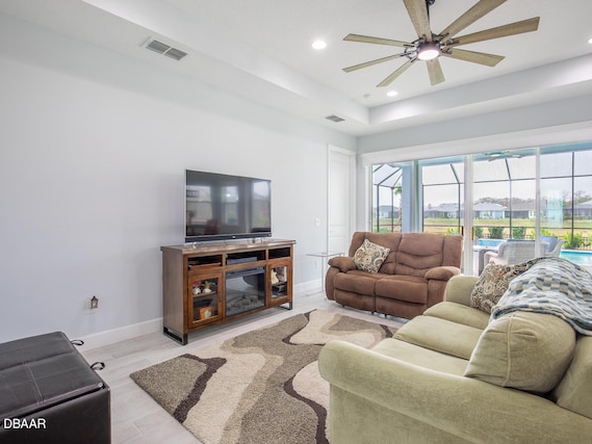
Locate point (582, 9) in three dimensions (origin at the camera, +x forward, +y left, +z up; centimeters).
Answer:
(280, -244, 181)

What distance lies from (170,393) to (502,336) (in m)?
2.01

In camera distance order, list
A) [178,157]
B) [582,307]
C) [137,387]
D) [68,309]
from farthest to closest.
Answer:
1. [178,157]
2. [68,309]
3. [137,387]
4. [582,307]

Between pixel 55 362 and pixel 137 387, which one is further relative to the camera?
pixel 137 387

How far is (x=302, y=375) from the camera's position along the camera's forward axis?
94.4 inches

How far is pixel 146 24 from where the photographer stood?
2.64m

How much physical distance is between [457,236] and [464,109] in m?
1.89

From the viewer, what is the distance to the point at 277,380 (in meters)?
2.34

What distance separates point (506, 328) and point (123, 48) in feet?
11.6

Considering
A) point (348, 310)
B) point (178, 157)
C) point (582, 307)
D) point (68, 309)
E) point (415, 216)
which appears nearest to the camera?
point (582, 307)

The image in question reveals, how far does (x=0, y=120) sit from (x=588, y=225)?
639 cm

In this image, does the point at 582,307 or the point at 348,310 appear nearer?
the point at 582,307

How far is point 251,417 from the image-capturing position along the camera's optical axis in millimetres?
1908

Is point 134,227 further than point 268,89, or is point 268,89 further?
point 268,89

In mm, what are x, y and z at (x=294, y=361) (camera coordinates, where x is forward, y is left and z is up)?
(2639, 9, -1129)

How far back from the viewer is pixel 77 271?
2.82 m

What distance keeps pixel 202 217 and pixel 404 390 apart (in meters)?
2.71

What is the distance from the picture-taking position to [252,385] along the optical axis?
227 centimetres

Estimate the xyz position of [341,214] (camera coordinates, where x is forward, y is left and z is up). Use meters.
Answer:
(6.07, -0.85, 0.14)

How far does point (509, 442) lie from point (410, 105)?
15.7 ft

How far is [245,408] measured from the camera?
2.00 m

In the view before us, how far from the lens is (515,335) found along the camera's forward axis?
100cm

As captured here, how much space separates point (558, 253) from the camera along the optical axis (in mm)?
4370
